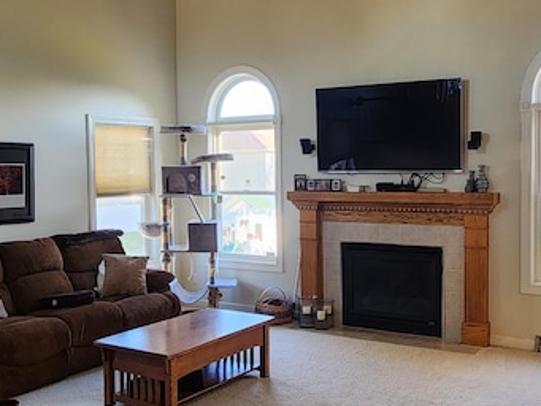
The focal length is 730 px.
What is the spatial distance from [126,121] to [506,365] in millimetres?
4360

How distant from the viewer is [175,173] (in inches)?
290

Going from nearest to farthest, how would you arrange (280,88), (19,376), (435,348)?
(19,376) < (435,348) < (280,88)

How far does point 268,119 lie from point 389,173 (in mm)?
1484

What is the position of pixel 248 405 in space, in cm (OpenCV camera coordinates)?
(-15, 134, 485)

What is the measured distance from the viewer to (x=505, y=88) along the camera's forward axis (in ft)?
20.7

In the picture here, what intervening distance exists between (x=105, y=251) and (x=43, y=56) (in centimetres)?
187

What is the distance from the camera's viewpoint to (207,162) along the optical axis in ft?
24.8

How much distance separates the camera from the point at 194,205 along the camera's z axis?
7.80 meters

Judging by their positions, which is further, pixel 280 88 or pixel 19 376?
pixel 280 88

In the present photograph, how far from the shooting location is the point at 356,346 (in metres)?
6.42

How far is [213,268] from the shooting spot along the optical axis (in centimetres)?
743

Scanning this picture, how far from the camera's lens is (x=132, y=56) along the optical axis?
7.62 meters

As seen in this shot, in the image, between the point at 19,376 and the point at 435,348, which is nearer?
the point at 19,376

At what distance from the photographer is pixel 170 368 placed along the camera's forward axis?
454 cm

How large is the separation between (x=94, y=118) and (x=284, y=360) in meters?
3.07

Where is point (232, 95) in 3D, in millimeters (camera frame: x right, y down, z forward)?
(-416, -1163, 7987)

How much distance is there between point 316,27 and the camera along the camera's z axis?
7295mm

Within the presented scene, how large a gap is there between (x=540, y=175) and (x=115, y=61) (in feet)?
13.8

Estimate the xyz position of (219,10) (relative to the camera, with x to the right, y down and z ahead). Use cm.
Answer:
(-55, -207, 790)

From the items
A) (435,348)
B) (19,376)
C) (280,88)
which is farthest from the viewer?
(280,88)

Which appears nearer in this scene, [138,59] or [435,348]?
[435,348]

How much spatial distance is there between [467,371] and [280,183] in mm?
2854
